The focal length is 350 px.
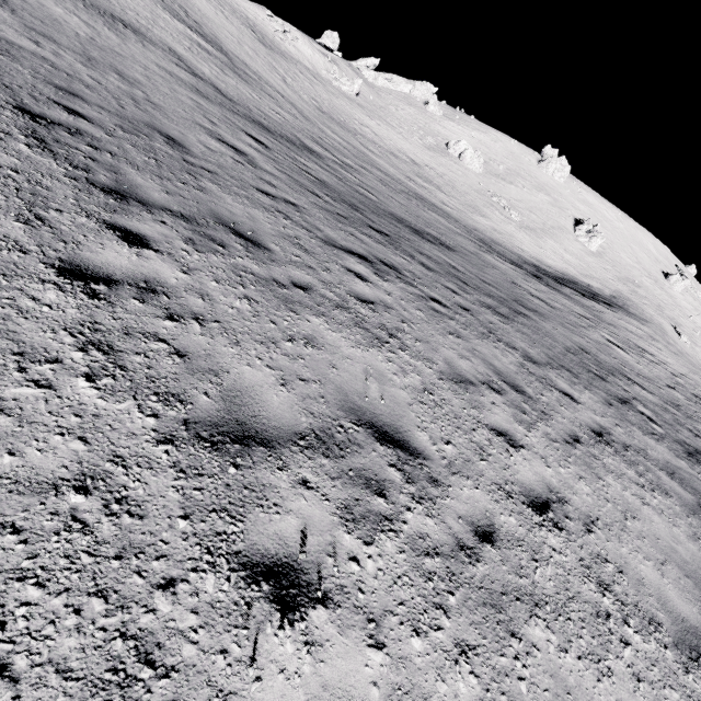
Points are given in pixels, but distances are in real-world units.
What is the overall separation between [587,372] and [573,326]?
607cm

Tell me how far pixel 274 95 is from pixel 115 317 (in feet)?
94.7

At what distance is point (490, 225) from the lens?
43812 millimetres

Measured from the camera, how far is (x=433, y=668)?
247 centimetres

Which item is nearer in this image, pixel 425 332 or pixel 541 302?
pixel 425 332

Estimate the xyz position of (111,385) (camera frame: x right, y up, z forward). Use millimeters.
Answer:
(-1862, -268, 2727)

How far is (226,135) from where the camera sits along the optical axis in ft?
36.1

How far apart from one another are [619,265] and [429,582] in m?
76.8

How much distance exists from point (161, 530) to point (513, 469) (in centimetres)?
434

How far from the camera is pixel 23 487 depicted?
2.02 meters

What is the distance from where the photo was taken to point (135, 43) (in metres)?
13.6

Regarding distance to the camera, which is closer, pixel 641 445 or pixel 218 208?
pixel 218 208

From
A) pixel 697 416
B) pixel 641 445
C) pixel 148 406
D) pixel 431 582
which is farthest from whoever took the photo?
pixel 697 416

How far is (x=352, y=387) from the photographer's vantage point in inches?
169

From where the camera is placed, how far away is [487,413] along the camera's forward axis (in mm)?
5594

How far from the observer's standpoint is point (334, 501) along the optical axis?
302cm

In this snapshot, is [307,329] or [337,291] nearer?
[307,329]

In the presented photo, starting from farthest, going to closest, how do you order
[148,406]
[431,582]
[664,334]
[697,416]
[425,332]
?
[664,334] > [697,416] > [425,332] > [431,582] > [148,406]

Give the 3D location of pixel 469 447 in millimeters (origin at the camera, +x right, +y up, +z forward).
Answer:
(1583, -1291, 4668)

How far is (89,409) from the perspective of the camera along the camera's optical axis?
251 cm

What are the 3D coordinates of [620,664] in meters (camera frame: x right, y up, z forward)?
(2.60, -3.03, 3.38)

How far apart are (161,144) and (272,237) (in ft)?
11.1

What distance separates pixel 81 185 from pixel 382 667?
602 centimetres
